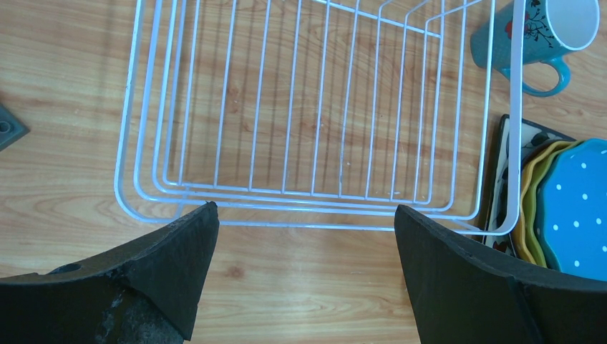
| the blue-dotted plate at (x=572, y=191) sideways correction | Right by 316 millimeters |
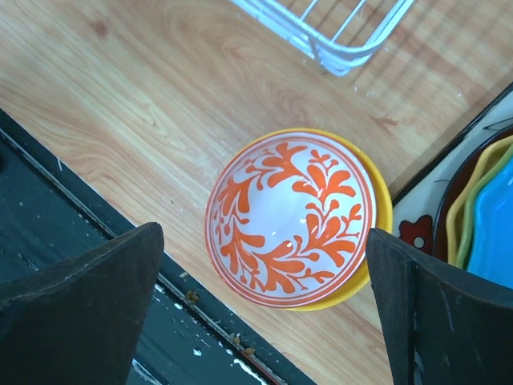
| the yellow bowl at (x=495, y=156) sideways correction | Right by 150 millimeters |
